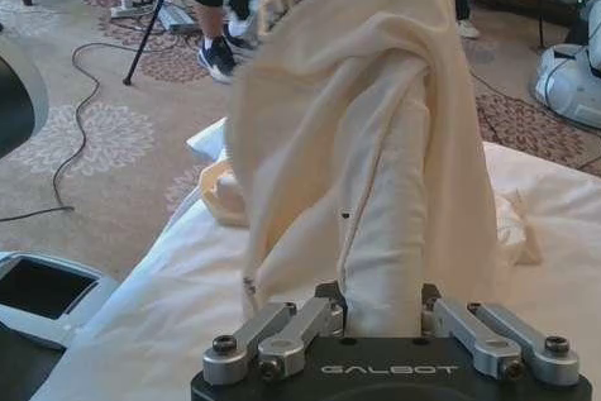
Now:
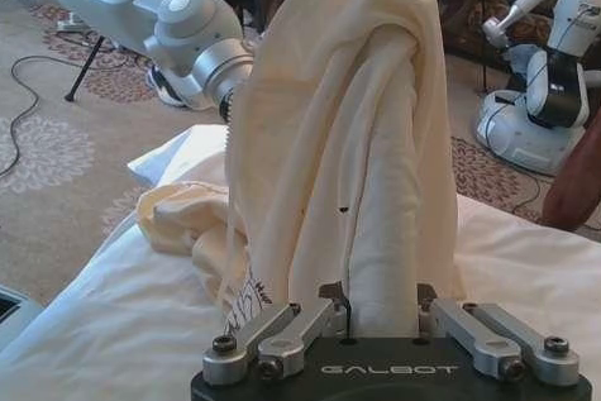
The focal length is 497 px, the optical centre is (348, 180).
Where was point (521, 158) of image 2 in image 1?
[585, 116]
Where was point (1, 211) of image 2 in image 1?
[74, 194]
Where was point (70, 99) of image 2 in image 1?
[128, 82]
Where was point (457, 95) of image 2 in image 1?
[513, 53]
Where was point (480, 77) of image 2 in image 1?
[536, 33]
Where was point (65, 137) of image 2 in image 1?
[126, 120]
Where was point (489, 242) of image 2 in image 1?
[562, 203]
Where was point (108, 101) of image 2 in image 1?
[163, 83]
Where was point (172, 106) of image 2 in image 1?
[224, 83]
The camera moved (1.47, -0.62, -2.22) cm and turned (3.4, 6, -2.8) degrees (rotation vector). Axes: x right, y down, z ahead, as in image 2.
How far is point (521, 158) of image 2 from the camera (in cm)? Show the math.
Match in image 1: (585, 116)
Lens distortion: small
Corrected for the turn = (585, 116) rotated by (-3.4, -6, 2.8) degrees = (525, 158)
Disparity in x = 525 - 521 = 4 px, too small to triangulate
Depth ≈ 246.9 cm
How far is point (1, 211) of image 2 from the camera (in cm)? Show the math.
Match in image 1: (74, 194)
Lens distortion: small
Corrected for the turn = (74, 194) rotated by (-3.4, -6, 2.8) degrees = (0, 210)
Disparity in x = 0 - 1 = -1 px, too small to triangulate
Depth ≈ 137.6 cm
